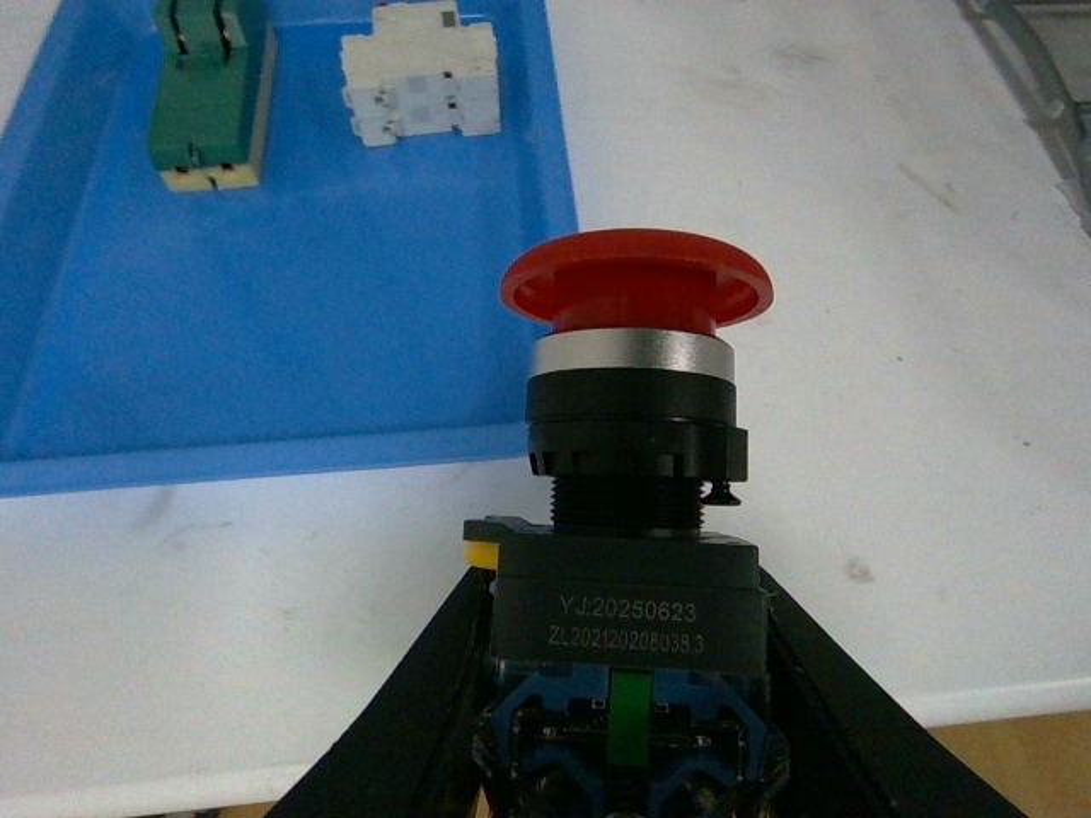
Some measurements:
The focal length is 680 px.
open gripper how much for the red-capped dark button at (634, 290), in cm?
1.2 cm.
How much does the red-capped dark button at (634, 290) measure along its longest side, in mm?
34 mm.
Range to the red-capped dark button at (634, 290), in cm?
8.3 cm.
